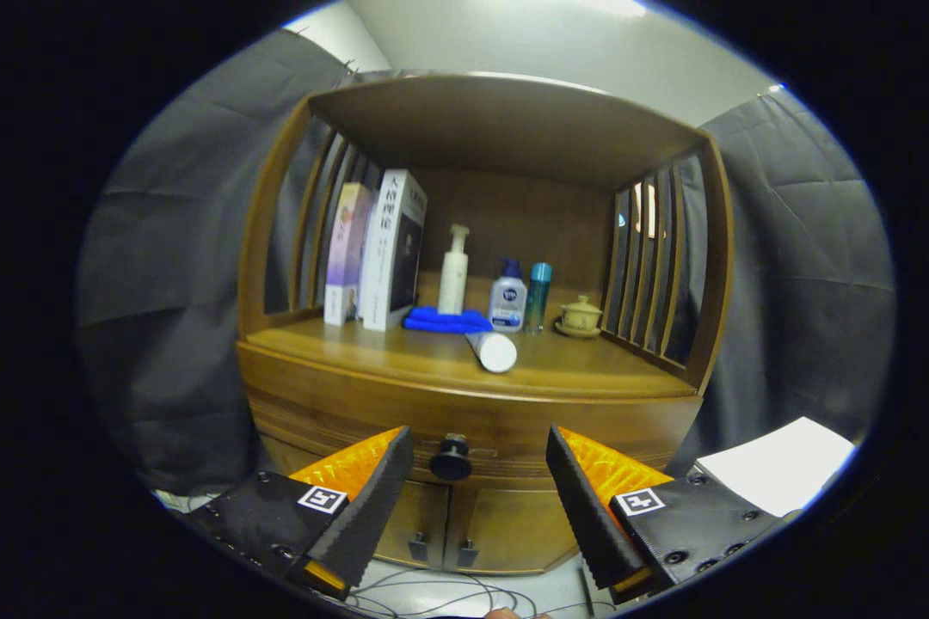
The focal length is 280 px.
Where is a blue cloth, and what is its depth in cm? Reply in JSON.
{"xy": [446, 321], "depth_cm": 41.9}
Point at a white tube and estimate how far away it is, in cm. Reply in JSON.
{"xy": [493, 351], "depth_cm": 27.2}
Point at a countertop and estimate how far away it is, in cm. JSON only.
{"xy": [584, 366], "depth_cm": 31.9}
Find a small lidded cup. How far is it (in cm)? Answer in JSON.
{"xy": [581, 316], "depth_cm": 48.6}
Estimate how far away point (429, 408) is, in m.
0.231
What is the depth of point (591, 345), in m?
0.444
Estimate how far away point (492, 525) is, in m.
0.262
